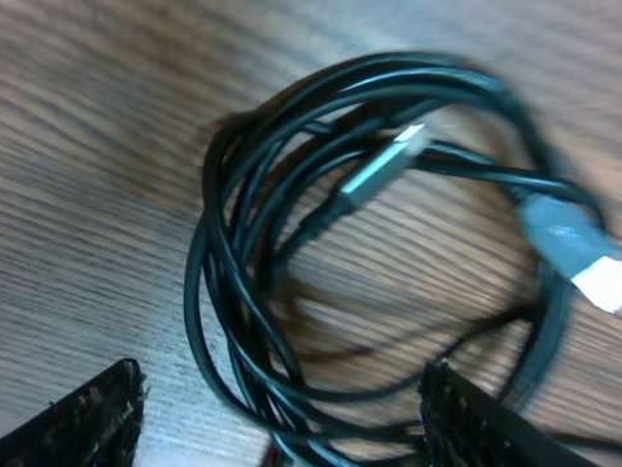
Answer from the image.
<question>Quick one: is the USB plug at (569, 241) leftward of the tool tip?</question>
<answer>No</answer>
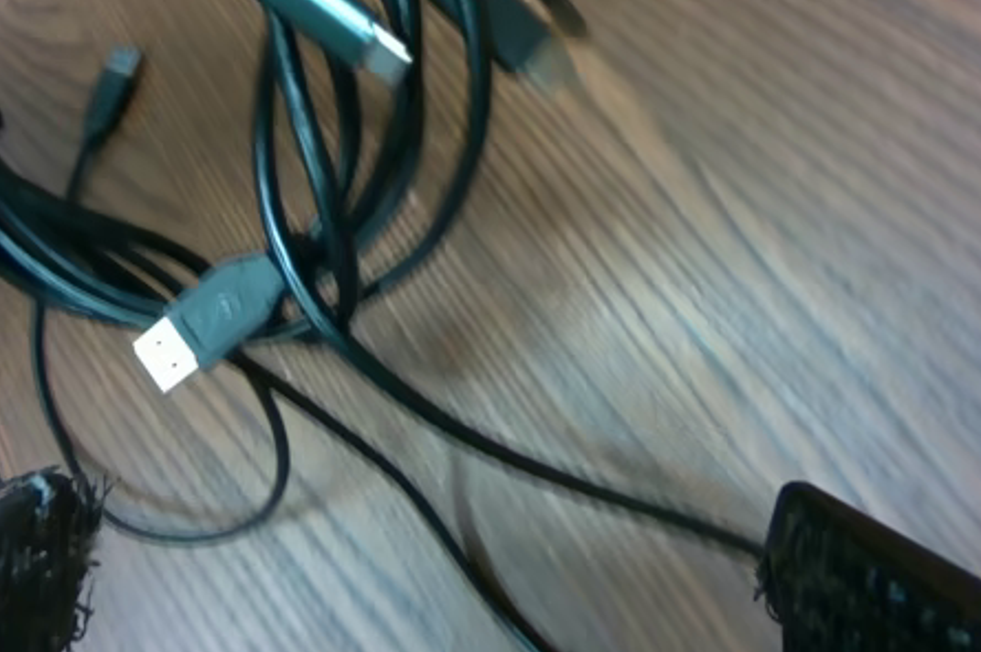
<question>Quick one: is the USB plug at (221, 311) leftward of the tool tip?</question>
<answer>Yes</answer>
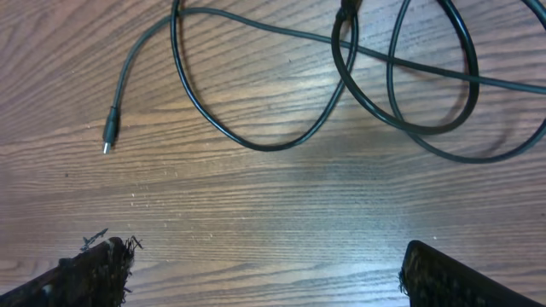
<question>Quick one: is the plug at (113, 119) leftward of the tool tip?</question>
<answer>Yes</answer>
